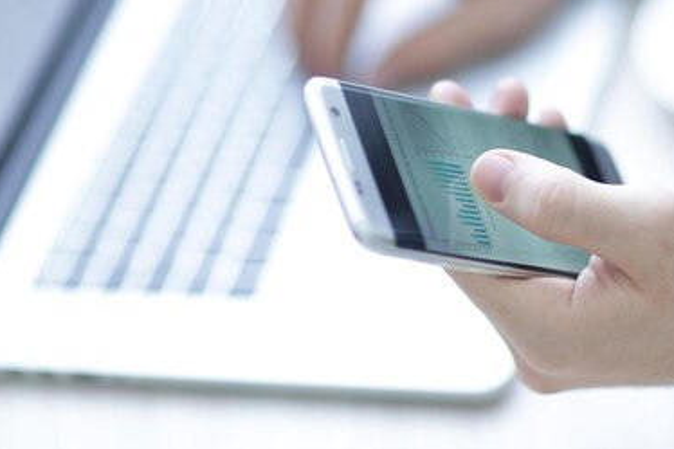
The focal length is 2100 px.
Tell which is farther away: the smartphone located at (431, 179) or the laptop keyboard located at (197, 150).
laptop keyboard
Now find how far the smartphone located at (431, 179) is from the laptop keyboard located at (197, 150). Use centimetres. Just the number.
25.0
